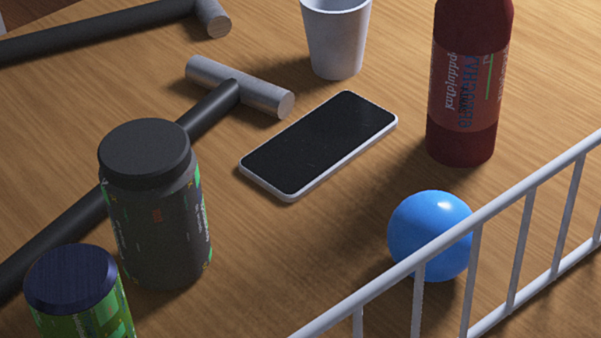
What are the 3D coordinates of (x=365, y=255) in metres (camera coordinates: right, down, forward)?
(0.050, 0.066, 0.666)

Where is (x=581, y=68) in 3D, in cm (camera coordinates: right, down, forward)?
(26.8, -9.6, 82.8)

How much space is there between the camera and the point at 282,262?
66.4 cm

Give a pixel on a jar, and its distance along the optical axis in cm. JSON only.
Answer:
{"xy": [155, 202], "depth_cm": 58.0}

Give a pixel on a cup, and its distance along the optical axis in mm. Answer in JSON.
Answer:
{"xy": [335, 29], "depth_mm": 783}

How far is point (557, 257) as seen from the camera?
0.622m

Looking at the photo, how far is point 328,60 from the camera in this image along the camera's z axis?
32.02 inches

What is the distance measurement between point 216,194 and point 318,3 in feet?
0.740

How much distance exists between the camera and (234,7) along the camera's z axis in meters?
0.935

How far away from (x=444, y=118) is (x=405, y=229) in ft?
0.442

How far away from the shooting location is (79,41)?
880 mm

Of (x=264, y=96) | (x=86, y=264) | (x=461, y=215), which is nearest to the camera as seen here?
(x=86, y=264)

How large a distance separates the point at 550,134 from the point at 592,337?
0.714ft

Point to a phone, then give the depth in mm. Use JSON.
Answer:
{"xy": [317, 146], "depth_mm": 750}

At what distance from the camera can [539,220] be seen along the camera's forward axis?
0.685 metres

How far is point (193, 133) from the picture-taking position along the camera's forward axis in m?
0.756

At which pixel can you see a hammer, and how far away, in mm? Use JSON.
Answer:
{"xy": [93, 205], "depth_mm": 685}

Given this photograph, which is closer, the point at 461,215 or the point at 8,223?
the point at 461,215

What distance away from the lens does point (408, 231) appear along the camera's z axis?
607 millimetres

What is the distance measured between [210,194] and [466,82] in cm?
22.8

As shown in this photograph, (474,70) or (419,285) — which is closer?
(419,285)
